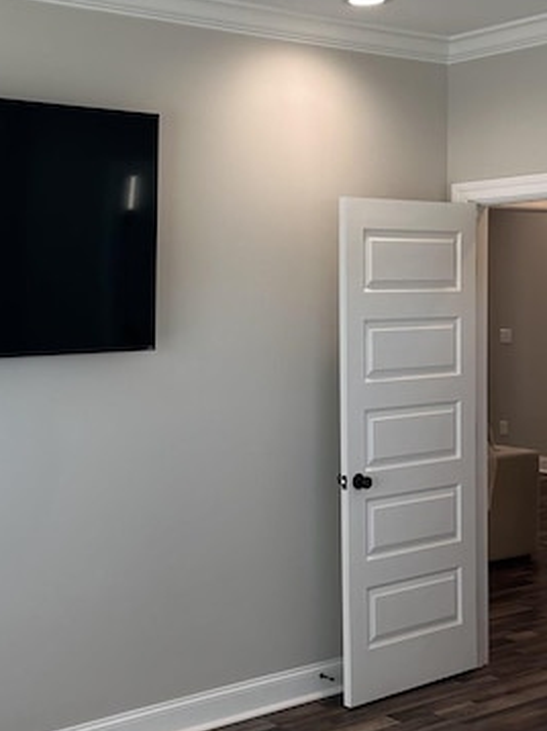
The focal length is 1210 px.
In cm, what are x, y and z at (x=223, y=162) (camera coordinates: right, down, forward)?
(-19, -75, 451)

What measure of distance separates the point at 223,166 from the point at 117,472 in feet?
3.95

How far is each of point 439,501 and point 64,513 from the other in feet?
5.51

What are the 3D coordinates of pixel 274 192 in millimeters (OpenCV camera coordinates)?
(2, -661, 4668)

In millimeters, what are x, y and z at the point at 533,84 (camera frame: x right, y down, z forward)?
(1029, -1112, 4877)

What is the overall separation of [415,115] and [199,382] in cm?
155

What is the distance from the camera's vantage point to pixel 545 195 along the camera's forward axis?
488 centimetres

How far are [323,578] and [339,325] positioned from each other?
3.35 ft

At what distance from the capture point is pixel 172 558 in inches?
173

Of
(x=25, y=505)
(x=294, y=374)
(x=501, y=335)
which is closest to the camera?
(x=25, y=505)

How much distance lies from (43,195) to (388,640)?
2267mm

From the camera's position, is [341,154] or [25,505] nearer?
[25,505]

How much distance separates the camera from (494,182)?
5.05 meters

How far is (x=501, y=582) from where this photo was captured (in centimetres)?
680

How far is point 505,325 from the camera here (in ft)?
33.5

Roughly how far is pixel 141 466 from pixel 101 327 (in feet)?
1.77

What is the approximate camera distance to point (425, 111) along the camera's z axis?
5.16 metres

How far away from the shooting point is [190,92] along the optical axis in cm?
440

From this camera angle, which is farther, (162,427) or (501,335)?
(501,335)

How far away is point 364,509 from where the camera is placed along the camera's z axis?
15.6 ft

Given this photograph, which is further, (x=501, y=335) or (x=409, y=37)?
(x=501, y=335)

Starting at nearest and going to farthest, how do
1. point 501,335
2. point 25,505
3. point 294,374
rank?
point 25,505, point 294,374, point 501,335

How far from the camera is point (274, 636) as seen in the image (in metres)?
4.74
